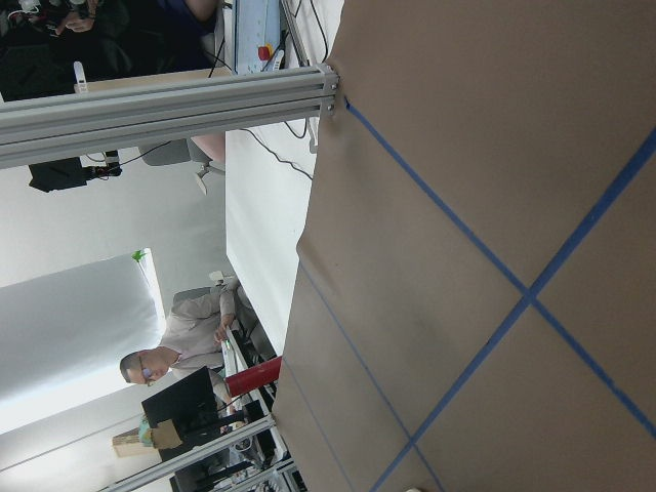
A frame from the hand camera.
From where this photo was taken, how far away is the surface at (472, 118) in centimetres? Roughly is fine. Use a full sentence.
Answer:
The surface at (472, 118) appears at a camera distance of 46 cm.
The surface at (477, 35) is it farther from camera than the surface at (431, 204)?
Answer:
no
Give the depth of the surface at (138, 29) relative to the camera. Give it in centimetres. Roughly is fine. Use a full sentence.
Answer:
In this image, the depth of the surface at (138, 29) is roughly 140 cm.
Depth to the surface at (78, 107), please. Give it in centimetres. Roughly is fine. Use a full sentence.
Answer:
The camera is separated from the surface at (78, 107) by 50 cm.
I want to know how far the surface at (472, 118) is from the surface at (138, 29). Give it in centimetres. Roughly is fine. Use a full sentence.
Answer:
The distance of the surface at (472, 118) from the surface at (138, 29) is about 128 cm.
Find the depth of the surface at (200, 332). Give it in centimetres. Roughly is fine. Use a full sentence.
Answer:
The camera depth at the surface at (200, 332) is 263 cm.
what is distance of the surface at (387, 319) to the camera
Give it in centimetres. Roughly is fine. Use a full sentence.
Answer:
The camera is separated from the surface at (387, 319) by 71 cm.
What is the distance between the surface at (200, 332) and the surface at (431, 204), measured point to point in centimetres? Roughly is fine. Use a full sentence.
Answer:
Measured point to point, the surface at (200, 332) and the surface at (431, 204) are 231 cm apart.
